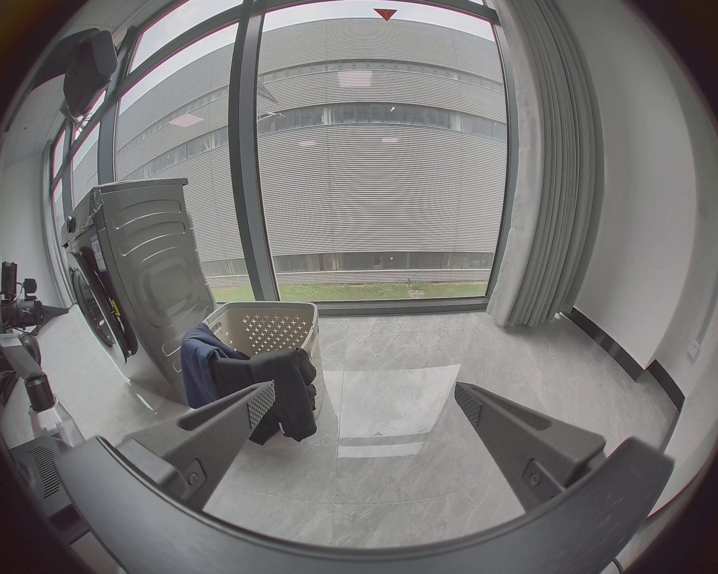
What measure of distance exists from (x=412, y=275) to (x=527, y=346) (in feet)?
2.569

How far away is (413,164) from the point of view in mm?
898

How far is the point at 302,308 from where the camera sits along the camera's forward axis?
2.059 feet

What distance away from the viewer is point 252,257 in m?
0.938

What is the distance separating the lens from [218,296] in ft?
3.941

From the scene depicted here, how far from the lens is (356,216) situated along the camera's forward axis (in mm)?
1019

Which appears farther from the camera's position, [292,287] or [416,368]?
[292,287]

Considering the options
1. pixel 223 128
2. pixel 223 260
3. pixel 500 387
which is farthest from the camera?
pixel 223 260

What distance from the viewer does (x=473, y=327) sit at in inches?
39.77

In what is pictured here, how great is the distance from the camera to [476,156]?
0.857 metres

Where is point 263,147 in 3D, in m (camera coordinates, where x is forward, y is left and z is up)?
(0.837, 0.512, 0.746)

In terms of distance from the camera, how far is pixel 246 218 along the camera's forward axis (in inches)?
33.49

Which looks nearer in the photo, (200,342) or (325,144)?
(200,342)

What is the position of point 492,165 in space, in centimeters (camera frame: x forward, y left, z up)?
(87.4, -77.0, 70.0)

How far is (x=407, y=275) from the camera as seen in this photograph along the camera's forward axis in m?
1.172

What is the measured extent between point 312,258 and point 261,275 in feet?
1.013

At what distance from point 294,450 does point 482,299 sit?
4.420 ft

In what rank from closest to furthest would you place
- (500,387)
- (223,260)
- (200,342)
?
(200,342) → (500,387) → (223,260)

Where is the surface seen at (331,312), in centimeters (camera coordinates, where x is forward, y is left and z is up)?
(117.7, 16.9, -15.5)

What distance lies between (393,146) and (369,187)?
25.4 cm

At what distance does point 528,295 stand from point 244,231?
1.547 metres

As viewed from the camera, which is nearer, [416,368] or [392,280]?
[416,368]

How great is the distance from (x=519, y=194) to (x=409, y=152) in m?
0.598
